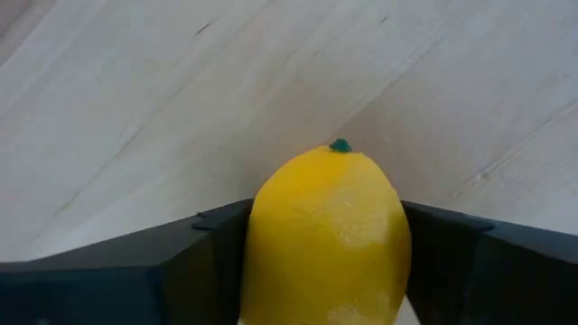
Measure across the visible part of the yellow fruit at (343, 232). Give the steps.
Physical size ≈ 4.5 cm
Edge pixels: (247, 232), (408, 232)
Size in the image = 408 − 247 = 161 px
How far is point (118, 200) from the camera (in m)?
0.102
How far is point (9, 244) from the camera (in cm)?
10.4
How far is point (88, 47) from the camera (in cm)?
8.9
